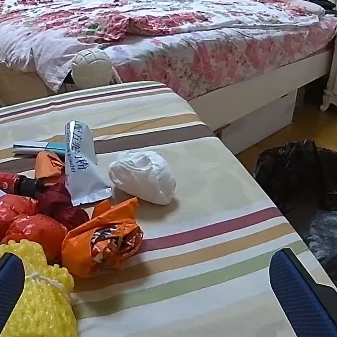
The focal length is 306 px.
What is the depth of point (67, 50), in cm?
66.9
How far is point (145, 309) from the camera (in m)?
0.182
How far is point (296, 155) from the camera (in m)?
0.427
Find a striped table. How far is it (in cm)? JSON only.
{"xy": [167, 334], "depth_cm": 16.7}
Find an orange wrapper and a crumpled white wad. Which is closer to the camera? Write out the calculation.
Orange wrapper: pixel (104, 243), depth ≈ 18.2 cm
Crumpled white wad: pixel (144, 178), depth ≈ 24.0 cm
Compare the depths: 18.2 < 24.0
Closer: orange wrapper
